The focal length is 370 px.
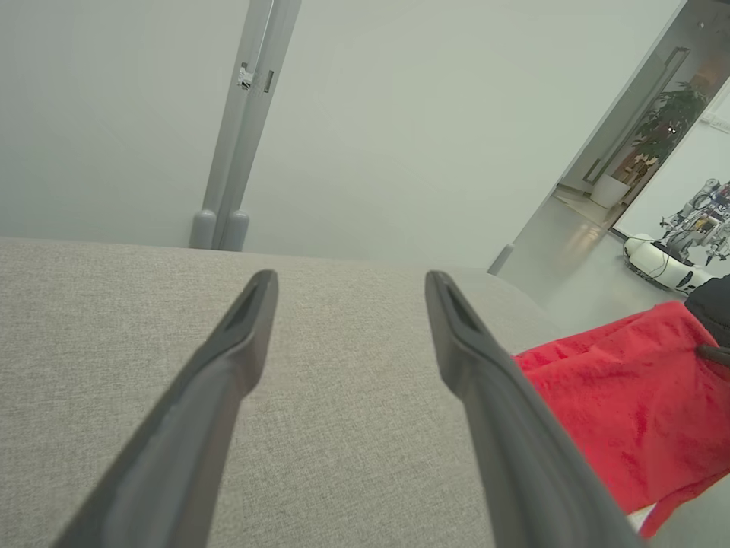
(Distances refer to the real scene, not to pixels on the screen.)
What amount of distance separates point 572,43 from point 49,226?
105.8 centimetres

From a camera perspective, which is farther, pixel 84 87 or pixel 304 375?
pixel 84 87

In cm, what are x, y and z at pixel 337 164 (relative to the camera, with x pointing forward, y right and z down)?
(69.5, -5.2, -21.2)

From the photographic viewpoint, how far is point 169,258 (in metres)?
0.314

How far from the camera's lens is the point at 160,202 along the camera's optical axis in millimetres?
573

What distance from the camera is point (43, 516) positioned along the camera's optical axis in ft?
0.471

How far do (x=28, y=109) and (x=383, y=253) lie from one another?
0.707 metres

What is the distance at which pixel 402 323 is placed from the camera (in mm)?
380

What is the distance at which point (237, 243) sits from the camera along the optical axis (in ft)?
2.218

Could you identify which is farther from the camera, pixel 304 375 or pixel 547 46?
pixel 547 46

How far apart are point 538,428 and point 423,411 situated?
0.787ft

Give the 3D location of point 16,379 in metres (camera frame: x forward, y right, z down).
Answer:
(0.178, -0.184, 0.056)

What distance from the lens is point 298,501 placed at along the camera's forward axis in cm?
19.9

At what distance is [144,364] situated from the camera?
219mm

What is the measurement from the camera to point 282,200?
685 mm

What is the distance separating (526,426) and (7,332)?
26.8 cm

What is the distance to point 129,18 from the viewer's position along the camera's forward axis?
415 millimetres

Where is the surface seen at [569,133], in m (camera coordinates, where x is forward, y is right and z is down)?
(0.985, 0.542, -0.373)

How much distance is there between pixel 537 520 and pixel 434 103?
765 millimetres

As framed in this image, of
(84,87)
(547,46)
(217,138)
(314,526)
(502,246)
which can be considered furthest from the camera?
(502,246)

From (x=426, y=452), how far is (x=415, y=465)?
0.050ft

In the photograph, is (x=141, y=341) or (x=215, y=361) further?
(x=141, y=341)

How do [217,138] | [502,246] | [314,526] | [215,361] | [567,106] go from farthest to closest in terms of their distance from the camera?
[502,246]
[567,106]
[217,138]
[314,526]
[215,361]
